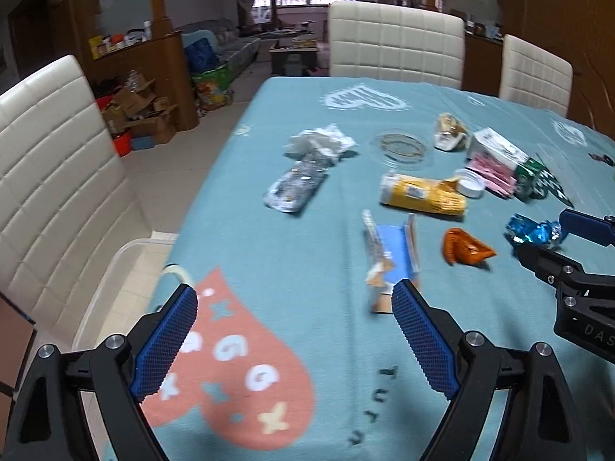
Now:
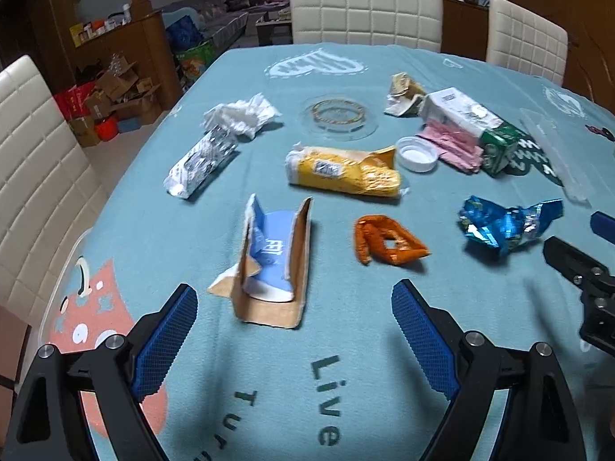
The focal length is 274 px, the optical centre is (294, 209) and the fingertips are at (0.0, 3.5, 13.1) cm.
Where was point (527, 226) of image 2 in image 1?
[553, 235]
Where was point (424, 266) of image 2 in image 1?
[489, 266]
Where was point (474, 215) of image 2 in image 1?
[516, 228]
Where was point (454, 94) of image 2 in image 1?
[491, 133]
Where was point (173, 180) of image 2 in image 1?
[275, 196]
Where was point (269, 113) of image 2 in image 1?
[348, 142]
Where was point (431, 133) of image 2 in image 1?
[476, 166]
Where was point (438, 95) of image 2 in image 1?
[480, 134]
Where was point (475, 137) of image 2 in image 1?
[511, 169]
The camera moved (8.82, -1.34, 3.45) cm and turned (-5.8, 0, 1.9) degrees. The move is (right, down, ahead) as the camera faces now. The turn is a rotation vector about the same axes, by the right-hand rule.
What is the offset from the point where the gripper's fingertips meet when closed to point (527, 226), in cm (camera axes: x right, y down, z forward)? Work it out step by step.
In image 1: (553, 235)
Lens distortion: too large to triangulate
Estimated depth ≈ 14.5 cm
Right of the camera ≈ 16.9 cm
Down from the camera ≈ 1.2 cm
Offset = (right, down, depth) - fingertips = (16.9, 1.2, 14.5) - (0.0, 3.5, 13.1) = (16.9, -2.3, 1.4) cm
Between the fingers? no
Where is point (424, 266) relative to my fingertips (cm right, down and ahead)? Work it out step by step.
In image 1: (489, 266)
Lens distortion: too large to triangulate
Estimated depth ≈ 16.4 cm
Right of the camera ≈ 8.6 cm
Down from the camera ≈ 3.7 cm
Offset = (right, down, depth) - fingertips = (8.6, 3.7, 16.4) - (0.0, 3.5, 13.1) = (8.6, 0.2, 3.3) cm
Between the fingers? no
